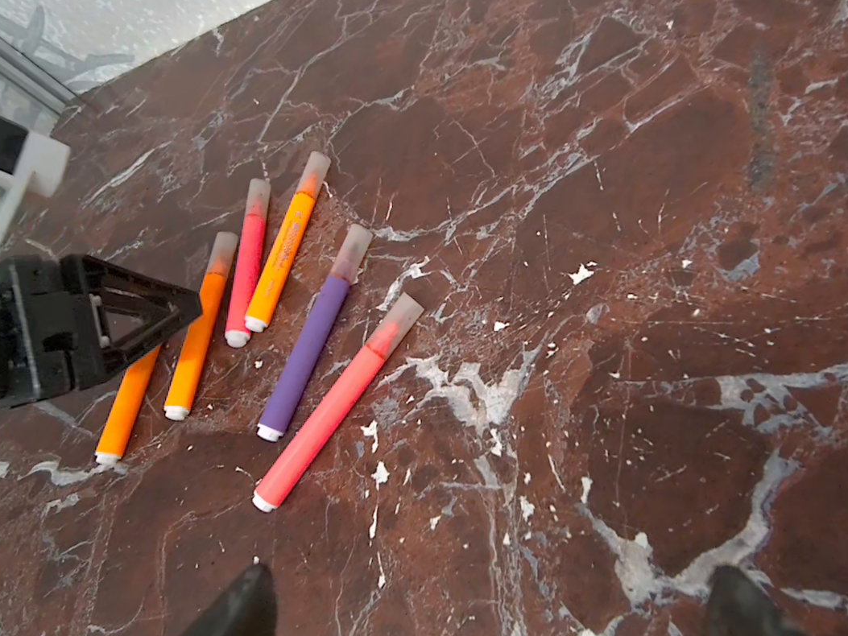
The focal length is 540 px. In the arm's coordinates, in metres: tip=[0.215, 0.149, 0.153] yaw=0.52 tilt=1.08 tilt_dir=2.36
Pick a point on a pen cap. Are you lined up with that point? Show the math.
Pen cap: at (350, 257)
Going straight down, the gripper lands at: (649, 613)
Offset right in the picture: about -0.156 m
Offset up in the picture: about 0.188 m
Picture right, in the arm's axes = (cos(yaw), sin(yaw)) = (cos(0.52), sin(0.52)) = (0.868, 0.497)
Picture up, in the arm's axes = (-sin(yaw), cos(yaw)) = (-0.497, 0.868)
Move = offset right * picture right + offset up * picture up = -0.156 * (0.868, 0.497) + 0.188 * (-0.497, 0.868) = (-0.229, 0.086) m
Goal = tip + move = (0.215, 0.149) + (-0.229, 0.086) = (-0.014, 0.235) m
Length of the move = sqrt((-0.229)^2 + 0.086^2) = 0.245 m
Lined up (within 0.02 m)? 0.245 >= 0.02, so no
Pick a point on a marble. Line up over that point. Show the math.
Marble: at (790, 122)
Going straight down, the gripper lands at: (649, 613)
Offset right in the picture: about 0.102 m
Offset up in the picture: about 0.198 m
Picture right, in the arm's axes = (cos(yaw), sin(yaw)) = (cos(0.52), sin(0.52)) = (0.868, 0.497)
Picture up, in the arm's axes = (-sin(yaw), cos(yaw)) = (-0.497, 0.868)
Move = offset right * picture right + offset up * picture up = 0.102 * (0.868, 0.497) + 0.198 * (-0.497, 0.868) = (-0.010, 0.223) m
Goal = tip + move = (0.215, 0.149) + (-0.010, 0.223) = (0.205, 0.372) m
Length of the move = sqrt((-0.010)^2 + 0.223^2) = 0.223 m
Lined up before moving (within 0.02 m)? 0.223 >= 0.02, so no
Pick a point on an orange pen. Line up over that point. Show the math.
Orange pen: at (200, 333)
Going straight down, the gripper lands at: (649, 613)
Offset right in the picture: about -0.275 m
Offset up in the picture: about 0.161 m
Picture right, in the arm's axes = (cos(yaw), sin(yaw)) = (cos(0.52), sin(0.52)) = (0.868, 0.497)
Picture up, in the arm's axes = (-sin(yaw), cos(yaw)) = (-0.497, 0.868)
Move = offset right * picture right + offset up * picture up = -0.275 * (0.868, 0.497) + 0.161 * (-0.497, 0.868) = (-0.319, 0.003) m
Goal = tip + move = (0.215, 0.149) + (-0.319, 0.003) = (-0.104, 0.152) m
Length of the move = sqrt((-0.319)^2 + 0.003^2) = 0.319 m
Lined up before moving (within 0.02 m)? 0.319 >= 0.02, so no
